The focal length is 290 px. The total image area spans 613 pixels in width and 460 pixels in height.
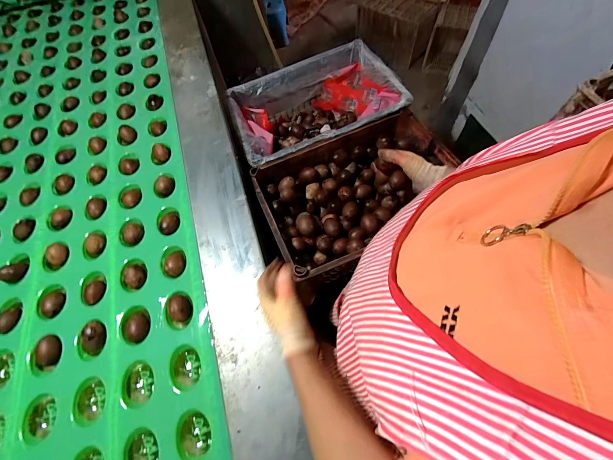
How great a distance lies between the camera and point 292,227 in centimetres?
66.9

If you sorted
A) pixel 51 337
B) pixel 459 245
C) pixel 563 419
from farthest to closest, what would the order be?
pixel 51 337 → pixel 459 245 → pixel 563 419

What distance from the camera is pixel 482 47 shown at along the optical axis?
1.220 metres

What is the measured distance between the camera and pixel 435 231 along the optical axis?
0.245m

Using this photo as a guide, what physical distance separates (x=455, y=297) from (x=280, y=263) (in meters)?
0.275

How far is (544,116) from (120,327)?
1373 millimetres

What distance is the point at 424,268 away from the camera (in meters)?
0.228

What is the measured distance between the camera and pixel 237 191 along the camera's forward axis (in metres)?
0.608

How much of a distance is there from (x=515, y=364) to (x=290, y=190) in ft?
1.822

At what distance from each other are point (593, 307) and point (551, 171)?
0.130 metres

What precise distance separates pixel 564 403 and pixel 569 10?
126.7 cm

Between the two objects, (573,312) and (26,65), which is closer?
(573,312)

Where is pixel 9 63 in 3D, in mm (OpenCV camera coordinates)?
(-927, -521, 896)

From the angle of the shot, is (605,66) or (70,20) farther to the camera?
(70,20)

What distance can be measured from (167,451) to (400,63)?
227.2 cm

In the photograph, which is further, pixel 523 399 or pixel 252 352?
pixel 252 352

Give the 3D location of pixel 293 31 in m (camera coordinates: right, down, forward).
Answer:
(-0.106, -1.580, 2.286)

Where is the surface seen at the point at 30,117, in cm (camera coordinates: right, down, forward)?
(-75.4, -30.8, 78.3)

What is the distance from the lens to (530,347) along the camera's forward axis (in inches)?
5.69

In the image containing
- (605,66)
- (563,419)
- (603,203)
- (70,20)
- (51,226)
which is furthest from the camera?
(70,20)

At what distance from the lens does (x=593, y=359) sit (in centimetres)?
11.9

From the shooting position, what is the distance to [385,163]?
557mm

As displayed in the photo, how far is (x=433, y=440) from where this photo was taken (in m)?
0.148
